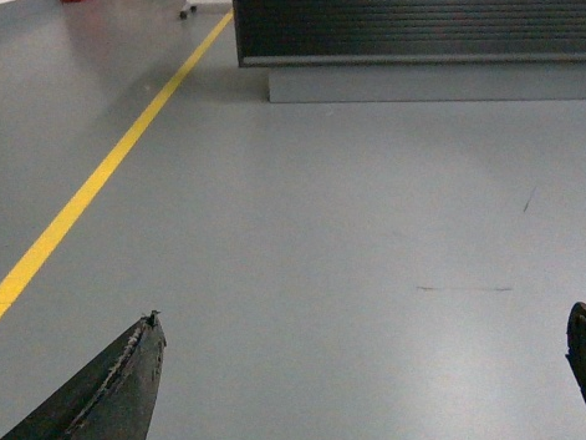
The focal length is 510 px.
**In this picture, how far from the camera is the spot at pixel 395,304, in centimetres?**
91.0

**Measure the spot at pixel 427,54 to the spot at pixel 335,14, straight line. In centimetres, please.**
33.7

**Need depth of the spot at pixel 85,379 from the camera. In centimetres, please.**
8.2

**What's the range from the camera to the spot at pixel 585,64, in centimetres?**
168.0

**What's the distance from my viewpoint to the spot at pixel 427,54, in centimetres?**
164.3

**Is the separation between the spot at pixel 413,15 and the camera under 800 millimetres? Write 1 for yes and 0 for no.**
0

